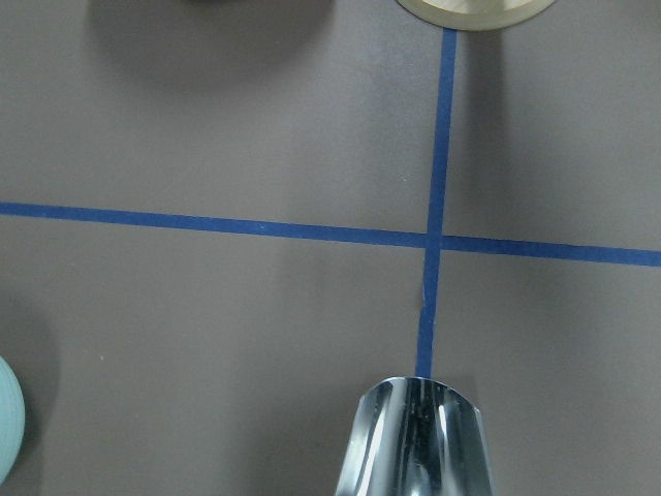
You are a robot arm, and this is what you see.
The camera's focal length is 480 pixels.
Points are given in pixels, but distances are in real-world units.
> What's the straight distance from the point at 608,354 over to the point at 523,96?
Approximately 0.179 m
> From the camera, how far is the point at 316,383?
Approximately 0.313 m
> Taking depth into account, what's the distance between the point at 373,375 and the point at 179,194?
Approximately 0.188 m
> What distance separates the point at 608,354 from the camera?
Approximately 0.295 m
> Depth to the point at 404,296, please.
Approximately 0.316 m
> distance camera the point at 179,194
Approximately 0.348 m
